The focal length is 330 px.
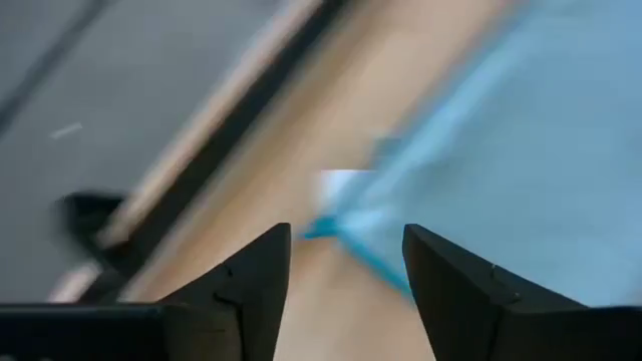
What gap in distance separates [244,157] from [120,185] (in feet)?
3.885

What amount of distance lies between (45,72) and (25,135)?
27.0cm

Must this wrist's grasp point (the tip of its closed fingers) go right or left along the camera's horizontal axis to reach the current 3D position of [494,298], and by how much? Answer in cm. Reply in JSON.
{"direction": "right", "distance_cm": 2.2}

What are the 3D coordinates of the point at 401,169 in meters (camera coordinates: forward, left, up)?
(0.222, -0.054, 0.009)

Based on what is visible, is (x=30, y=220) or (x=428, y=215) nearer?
(x=428, y=215)

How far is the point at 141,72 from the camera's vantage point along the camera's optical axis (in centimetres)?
124.5

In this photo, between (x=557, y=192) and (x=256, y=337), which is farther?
(x=557, y=192)

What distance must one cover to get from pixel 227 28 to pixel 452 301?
1.351 m

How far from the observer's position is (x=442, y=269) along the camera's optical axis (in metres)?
0.078

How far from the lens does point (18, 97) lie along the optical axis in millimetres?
1323

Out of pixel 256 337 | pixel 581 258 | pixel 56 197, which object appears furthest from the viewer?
pixel 56 197

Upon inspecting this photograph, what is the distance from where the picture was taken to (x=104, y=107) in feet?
4.110

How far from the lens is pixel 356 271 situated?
21.7 cm

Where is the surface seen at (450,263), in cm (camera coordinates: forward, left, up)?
(7.6, -3.0, -1.9)

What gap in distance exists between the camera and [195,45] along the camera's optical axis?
1226mm

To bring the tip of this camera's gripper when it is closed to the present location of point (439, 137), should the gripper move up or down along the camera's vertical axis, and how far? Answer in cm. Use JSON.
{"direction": "up", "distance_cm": 5.0}

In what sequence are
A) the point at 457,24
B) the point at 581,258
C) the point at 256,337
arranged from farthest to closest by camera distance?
the point at 457,24, the point at 581,258, the point at 256,337

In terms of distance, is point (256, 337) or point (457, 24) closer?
point (256, 337)

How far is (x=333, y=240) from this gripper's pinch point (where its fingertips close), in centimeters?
11.4

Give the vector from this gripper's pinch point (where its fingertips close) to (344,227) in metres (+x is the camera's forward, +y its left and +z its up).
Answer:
(0.113, -0.004, -0.011)

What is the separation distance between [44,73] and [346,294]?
65.93 inches

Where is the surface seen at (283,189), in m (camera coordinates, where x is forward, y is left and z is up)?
(0.233, 0.028, -0.004)

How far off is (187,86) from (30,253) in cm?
87.3

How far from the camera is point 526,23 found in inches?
8.75

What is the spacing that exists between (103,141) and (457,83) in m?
1.379

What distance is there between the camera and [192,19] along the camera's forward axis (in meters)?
1.244

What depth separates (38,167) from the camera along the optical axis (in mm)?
1268
